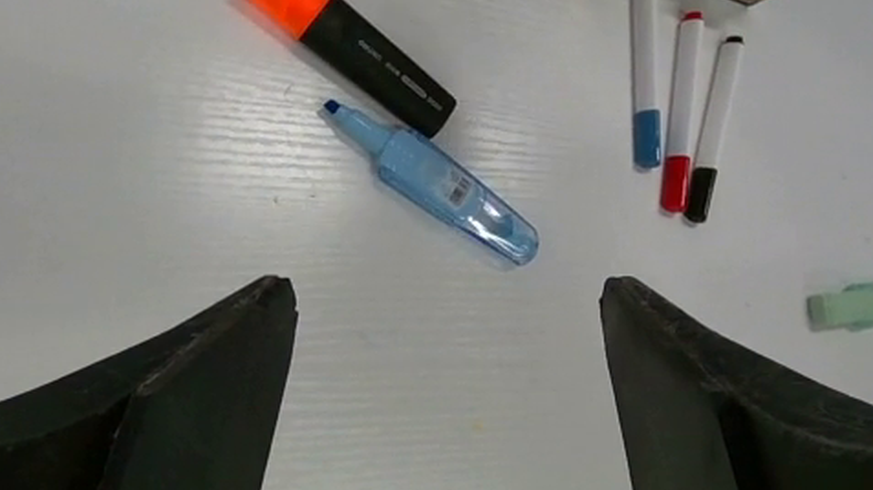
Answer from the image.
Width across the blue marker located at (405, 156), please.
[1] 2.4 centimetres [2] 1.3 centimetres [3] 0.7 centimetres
1
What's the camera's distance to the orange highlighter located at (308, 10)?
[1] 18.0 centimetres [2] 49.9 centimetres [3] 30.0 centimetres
3
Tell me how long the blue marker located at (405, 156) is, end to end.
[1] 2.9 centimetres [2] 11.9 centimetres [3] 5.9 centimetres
2
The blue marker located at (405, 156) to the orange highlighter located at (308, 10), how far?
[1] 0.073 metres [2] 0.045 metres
1
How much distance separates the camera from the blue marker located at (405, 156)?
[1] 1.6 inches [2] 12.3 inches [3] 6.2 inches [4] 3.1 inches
2
